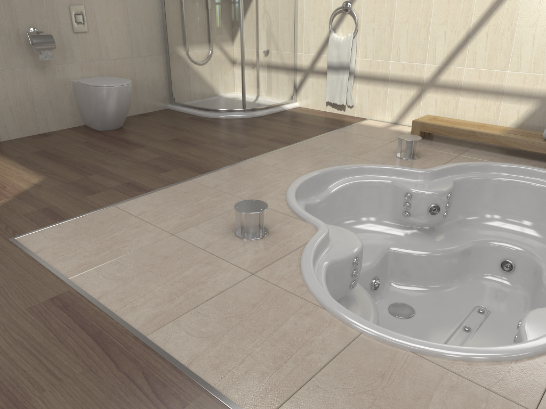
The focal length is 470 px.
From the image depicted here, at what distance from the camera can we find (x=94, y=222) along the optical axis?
2242 millimetres

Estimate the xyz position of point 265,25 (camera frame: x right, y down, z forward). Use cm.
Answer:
(-6, -154, 405)

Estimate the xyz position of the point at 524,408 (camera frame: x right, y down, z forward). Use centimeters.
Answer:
(65, 53, 122)

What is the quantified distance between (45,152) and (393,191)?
237cm

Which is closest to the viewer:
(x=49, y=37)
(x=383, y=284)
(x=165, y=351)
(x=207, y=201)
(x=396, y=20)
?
(x=165, y=351)

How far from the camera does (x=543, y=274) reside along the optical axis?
257cm

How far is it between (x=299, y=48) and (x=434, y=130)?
1641 millimetres

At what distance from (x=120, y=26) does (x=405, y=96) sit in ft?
8.04

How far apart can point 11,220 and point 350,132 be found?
246 cm

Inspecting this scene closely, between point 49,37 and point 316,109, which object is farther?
point 316,109

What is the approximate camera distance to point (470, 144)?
342 cm

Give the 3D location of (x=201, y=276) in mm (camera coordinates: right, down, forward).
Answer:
(-274, 274, 1808)

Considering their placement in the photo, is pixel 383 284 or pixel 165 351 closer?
pixel 165 351

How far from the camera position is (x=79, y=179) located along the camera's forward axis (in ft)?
9.12

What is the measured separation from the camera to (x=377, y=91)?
13.2 ft

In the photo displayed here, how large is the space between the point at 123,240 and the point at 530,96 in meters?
2.84

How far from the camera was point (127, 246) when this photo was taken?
6.64 feet

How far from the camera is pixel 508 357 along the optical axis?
4.52 feet

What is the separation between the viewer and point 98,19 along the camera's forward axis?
151 inches

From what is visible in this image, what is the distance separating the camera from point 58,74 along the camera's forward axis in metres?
3.71

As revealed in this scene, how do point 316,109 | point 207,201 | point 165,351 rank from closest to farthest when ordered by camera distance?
point 165,351 < point 207,201 < point 316,109

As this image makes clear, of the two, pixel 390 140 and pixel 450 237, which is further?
pixel 390 140

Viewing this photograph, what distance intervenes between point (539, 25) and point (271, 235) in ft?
7.85
